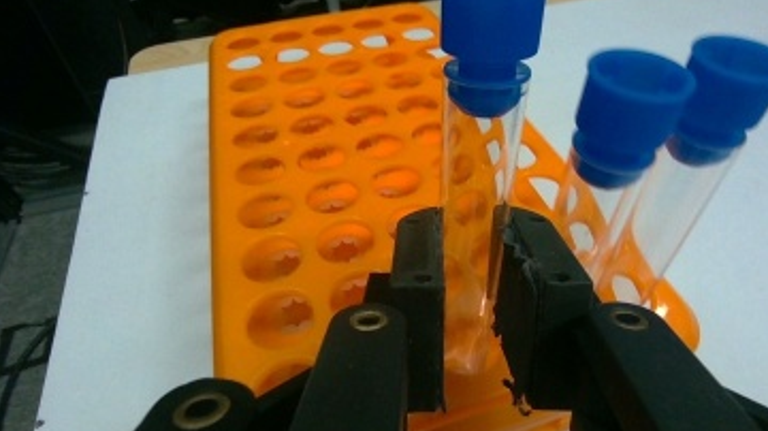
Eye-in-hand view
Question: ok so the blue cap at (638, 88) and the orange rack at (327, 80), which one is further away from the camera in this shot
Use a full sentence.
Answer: Between the blue cap at (638, 88) and the orange rack at (327, 80), the more distant from the lens is the orange rack.

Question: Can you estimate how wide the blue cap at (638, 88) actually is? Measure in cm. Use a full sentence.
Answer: For the blue cap at (638, 88), the width is 1.4cm.

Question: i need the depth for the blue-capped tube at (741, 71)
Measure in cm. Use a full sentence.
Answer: Measured from the camera, the blue-capped tube at (741, 71) is 8.0cm away.

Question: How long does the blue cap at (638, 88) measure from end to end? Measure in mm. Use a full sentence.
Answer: From one end to the other, the blue cap at (638, 88) is roughly 22mm.

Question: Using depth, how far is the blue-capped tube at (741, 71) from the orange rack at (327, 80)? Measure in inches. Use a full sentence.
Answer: The 3D distance between the blue-capped tube at (741, 71) and the orange rack at (327, 80) comes to 6.9in.

